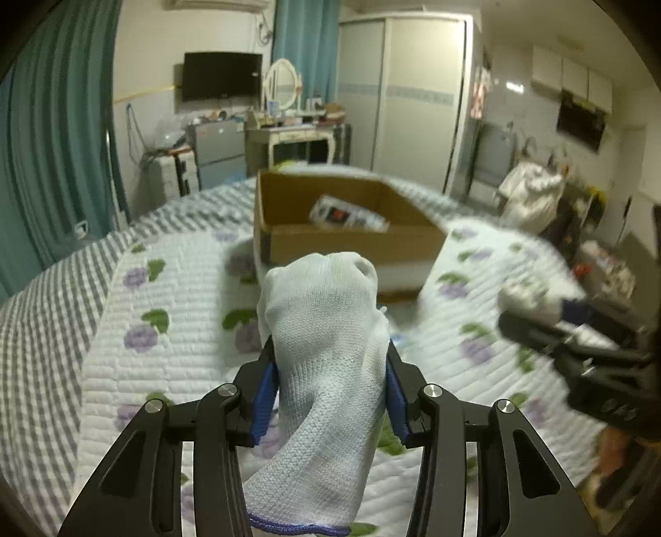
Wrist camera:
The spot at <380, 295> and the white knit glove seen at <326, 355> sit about 9 inches from each other.
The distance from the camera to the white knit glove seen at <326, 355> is 4 inches.
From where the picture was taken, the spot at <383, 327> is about 4 inches away.
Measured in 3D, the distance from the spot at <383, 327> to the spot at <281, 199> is 12 inches.
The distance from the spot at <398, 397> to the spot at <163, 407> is 3 inches.
